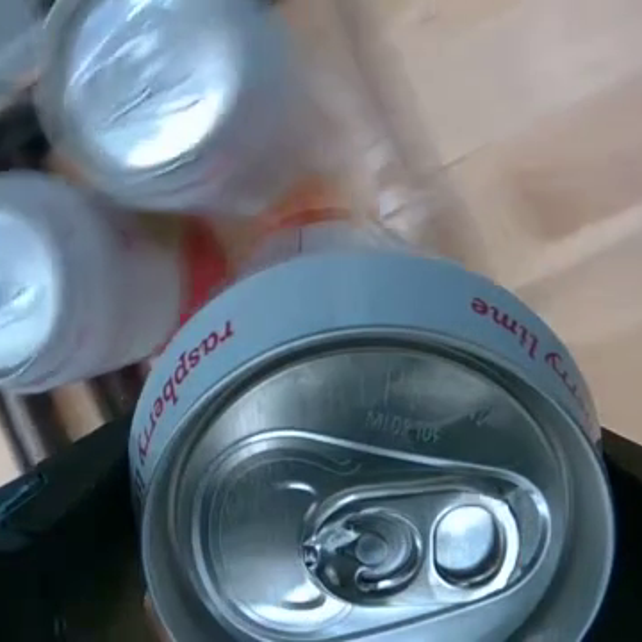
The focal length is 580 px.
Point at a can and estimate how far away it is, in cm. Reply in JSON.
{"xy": [370, 468], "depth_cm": 6.9}
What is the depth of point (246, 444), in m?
0.070
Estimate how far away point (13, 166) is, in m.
0.278
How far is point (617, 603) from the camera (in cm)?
7.2
